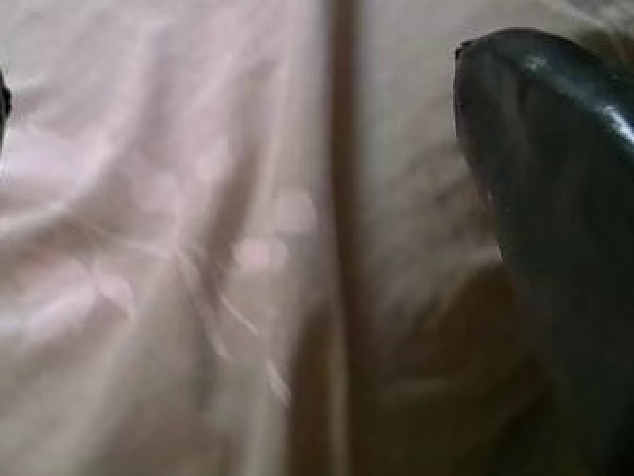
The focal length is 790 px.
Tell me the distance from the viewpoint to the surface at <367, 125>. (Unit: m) 0.305
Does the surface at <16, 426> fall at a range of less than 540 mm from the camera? Yes
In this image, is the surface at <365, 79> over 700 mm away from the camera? No
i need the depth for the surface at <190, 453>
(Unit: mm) 225
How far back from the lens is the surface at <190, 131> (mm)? 308
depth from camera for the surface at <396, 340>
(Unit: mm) 262
